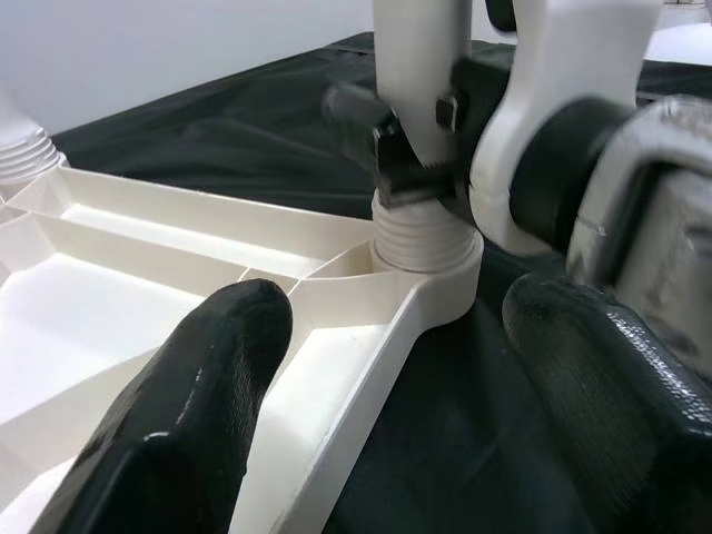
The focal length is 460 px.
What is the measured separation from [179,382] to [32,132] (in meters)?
0.33

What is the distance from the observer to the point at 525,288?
0.309 feet

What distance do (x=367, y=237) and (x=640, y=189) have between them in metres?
0.15

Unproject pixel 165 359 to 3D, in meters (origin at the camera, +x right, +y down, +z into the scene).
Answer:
(-0.028, 0.014, 0.066)

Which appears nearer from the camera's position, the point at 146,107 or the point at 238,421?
the point at 238,421

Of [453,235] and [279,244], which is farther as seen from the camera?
[279,244]

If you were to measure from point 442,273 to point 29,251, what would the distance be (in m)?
0.27

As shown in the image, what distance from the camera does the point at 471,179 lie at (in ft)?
0.45

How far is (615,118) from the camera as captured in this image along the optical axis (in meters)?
0.11

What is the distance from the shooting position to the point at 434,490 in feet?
0.53

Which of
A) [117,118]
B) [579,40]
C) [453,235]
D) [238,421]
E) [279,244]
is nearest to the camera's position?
[238,421]

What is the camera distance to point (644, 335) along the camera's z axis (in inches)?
2.65

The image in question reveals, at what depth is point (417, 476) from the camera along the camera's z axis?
166 millimetres

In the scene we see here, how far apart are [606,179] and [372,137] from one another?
76mm

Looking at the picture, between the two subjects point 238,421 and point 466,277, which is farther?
point 466,277

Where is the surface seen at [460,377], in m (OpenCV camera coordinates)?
(0.044, 0.050, 0.200)

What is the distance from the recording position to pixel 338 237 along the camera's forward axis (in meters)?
0.25

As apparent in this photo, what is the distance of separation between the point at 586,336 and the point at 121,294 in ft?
0.86

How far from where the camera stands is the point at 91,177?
1.038 ft

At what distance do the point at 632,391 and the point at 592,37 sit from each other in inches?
3.70

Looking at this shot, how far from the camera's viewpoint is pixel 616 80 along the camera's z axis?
12.2 centimetres

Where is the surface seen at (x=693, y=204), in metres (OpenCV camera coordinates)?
(0.067, -0.012, 0.091)

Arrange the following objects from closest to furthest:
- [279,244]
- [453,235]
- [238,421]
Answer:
1. [238,421]
2. [453,235]
3. [279,244]
